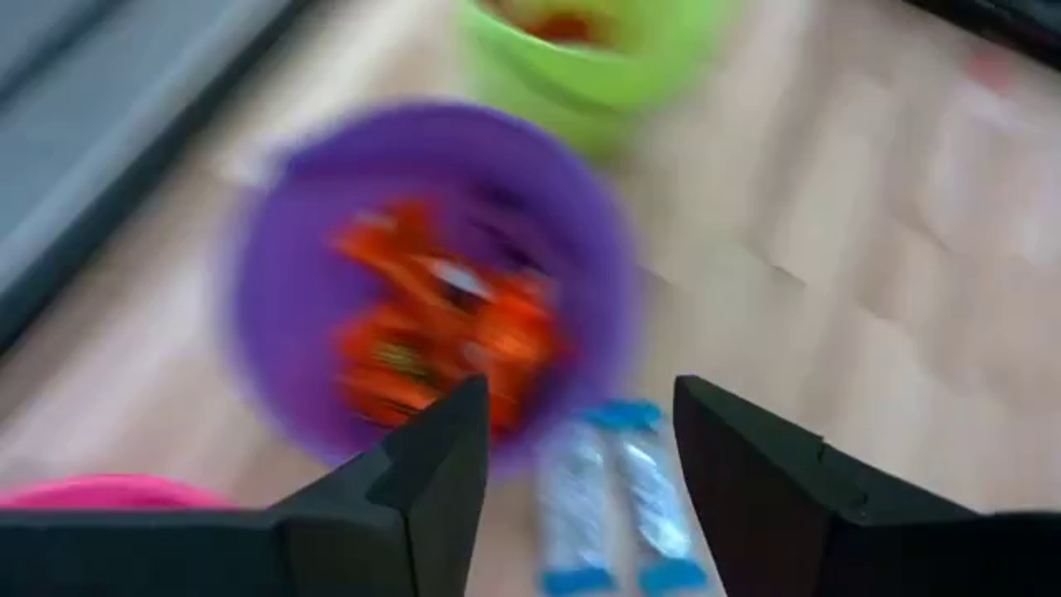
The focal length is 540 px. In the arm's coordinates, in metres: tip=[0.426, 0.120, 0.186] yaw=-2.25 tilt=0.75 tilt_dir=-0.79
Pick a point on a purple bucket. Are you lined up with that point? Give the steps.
Purple bucket: at (528, 213)
Spot straight below the gripper: (544, 445)
Offset right in the picture: about -0.002 m
Offset up in the picture: about 0.112 m
Picture right, in the arm's axes = (cos(yaw), sin(yaw)) = (cos(-2.25), sin(-2.25)) = (-0.628, -0.778)
Picture up, in the arm's axes = (-sin(yaw), cos(yaw)) = (0.778, -0.628)
Move = offset right * picture right + offset up * picture up = -0.002 * (-0.628, -0.778) + 0.112 * (0.778, -0.628) = (0.088, -0.069) m
Target = tip + move = (0.426, 0.120) + (0.088, -0.069) = (0.514, 0.051) m
Length of the move = sqrt(0.088^2 + (-0.069)^2) = 0.112 m
Lined up (within 0.02 m)? 0.112 >= 0.02, so no
